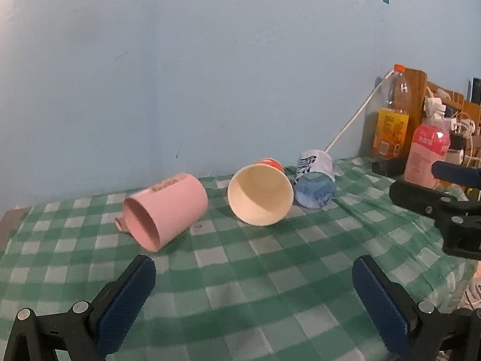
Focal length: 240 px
- viewer distance to the pink cup at pixel [164, 210] (cm): 24.9
- camera depth of the green checked tablecloth at pixel [254, 274] (cm): 24.7
- the pink cup at pixel [164, 210] physical width (cm): 6.5
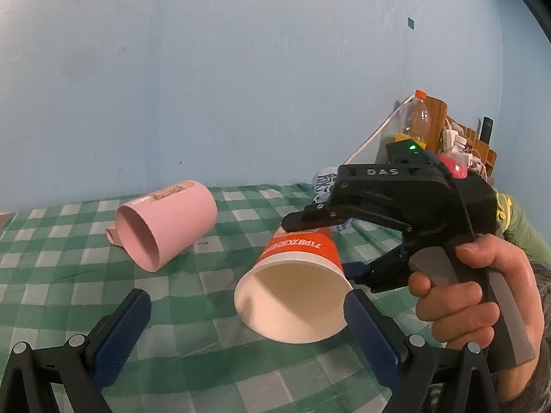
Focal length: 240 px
- viewer distance to the pink cup at pixel [167, 227] (cm): 20.6
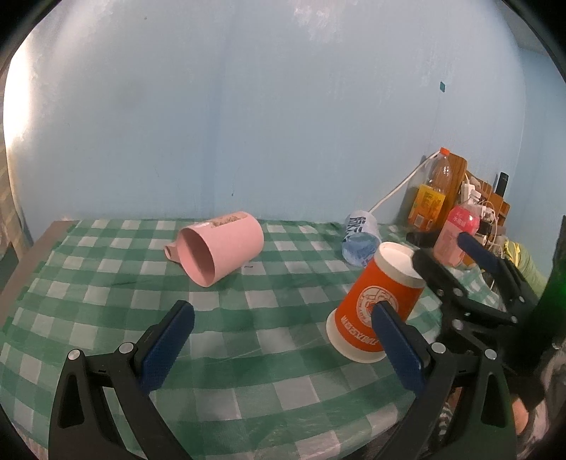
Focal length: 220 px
- viewer distance to the green checked tablecloth at pixel [248, 318] (cm): 21.8
